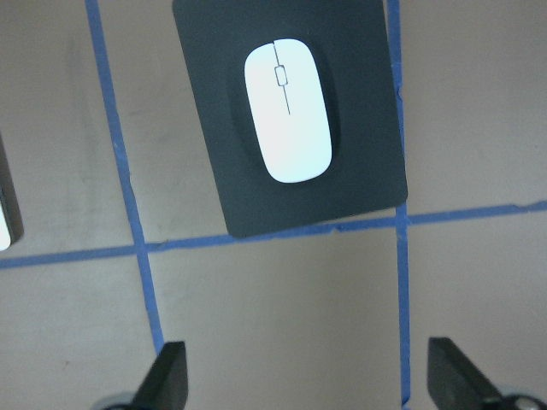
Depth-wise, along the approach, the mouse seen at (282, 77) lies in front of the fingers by 168 mm.
